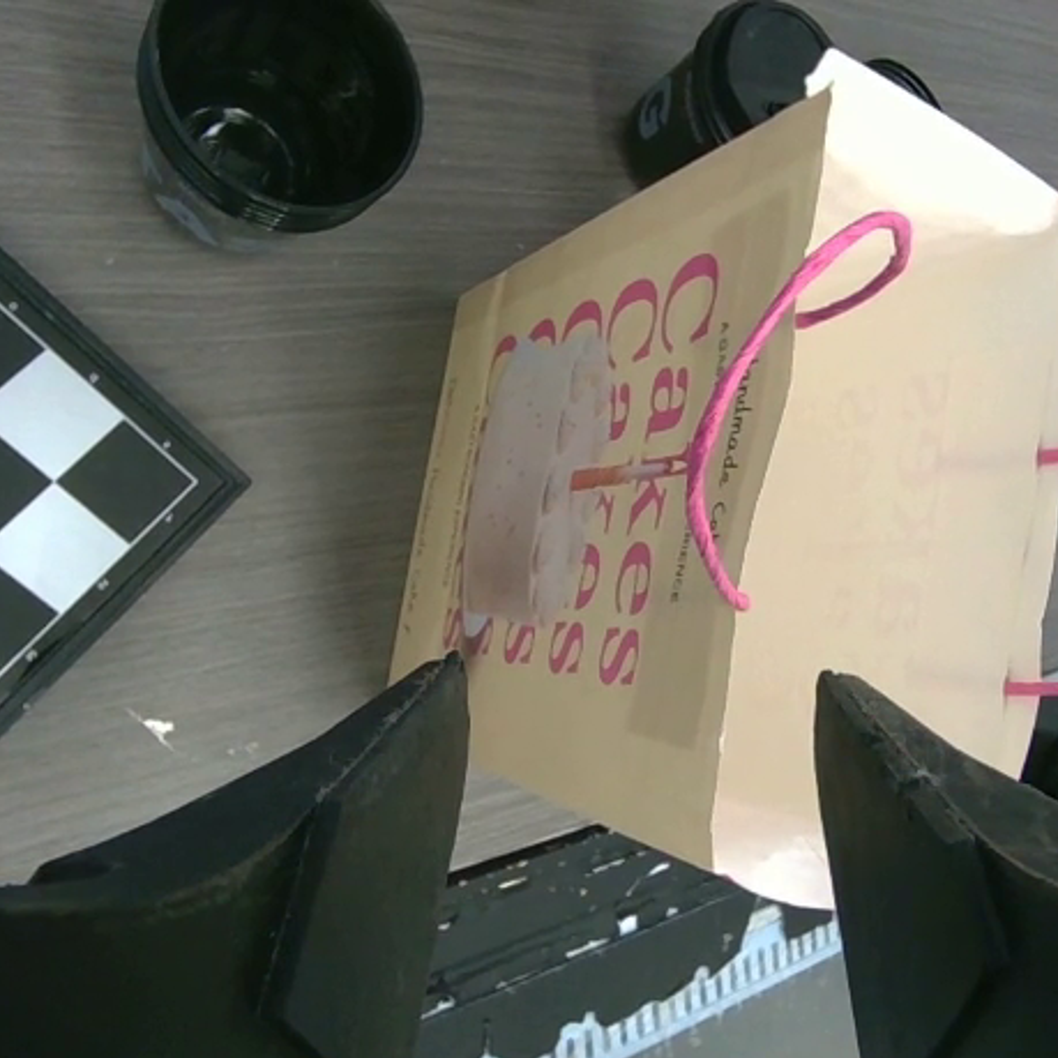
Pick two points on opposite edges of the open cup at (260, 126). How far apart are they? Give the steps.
Physical size ≈ 9.1 cm
Edges: (144, 126), (422, 126)
Apparent size = 422 - 144 = 278 px
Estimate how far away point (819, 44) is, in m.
0.48
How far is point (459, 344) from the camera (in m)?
0.47
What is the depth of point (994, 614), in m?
0.31
